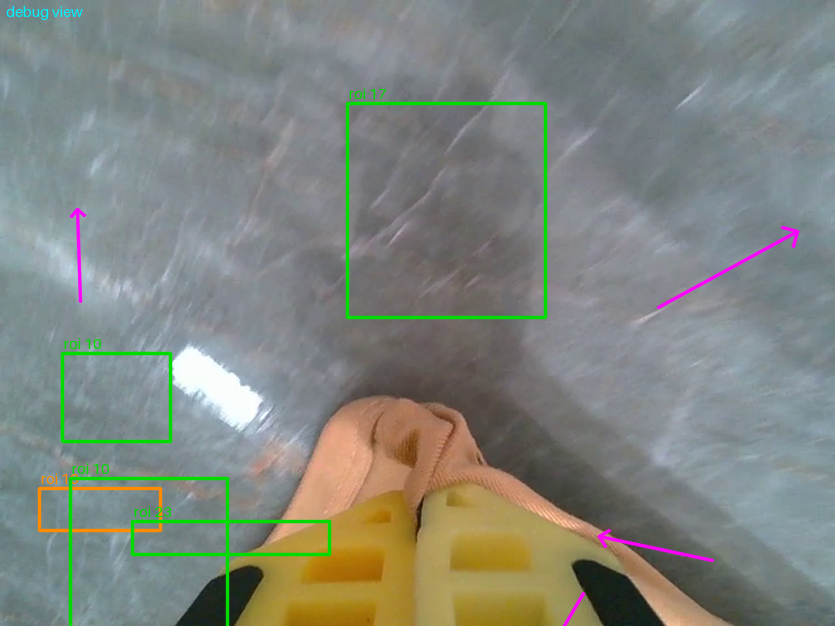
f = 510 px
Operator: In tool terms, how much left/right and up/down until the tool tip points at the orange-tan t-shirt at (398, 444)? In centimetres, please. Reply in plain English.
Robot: The move is 0.4 centimetres to the left and 0.0 centimetres up.
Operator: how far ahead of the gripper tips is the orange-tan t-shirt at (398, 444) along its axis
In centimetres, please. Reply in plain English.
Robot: 1.6 centimetres ahead.
